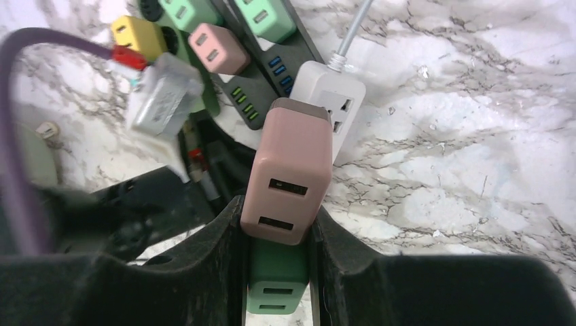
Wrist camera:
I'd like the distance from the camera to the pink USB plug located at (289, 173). ~9.5 centimetres
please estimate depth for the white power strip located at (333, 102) ~23.0 centimetres
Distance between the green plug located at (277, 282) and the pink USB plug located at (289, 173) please ~4.7 centimetres
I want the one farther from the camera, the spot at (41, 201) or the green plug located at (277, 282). the spot at (41, 201)
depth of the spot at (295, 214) ~10.5 centimetres
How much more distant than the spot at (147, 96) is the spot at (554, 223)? ~9.4 centimetres
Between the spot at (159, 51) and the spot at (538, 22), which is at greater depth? the spot at (159, 51)
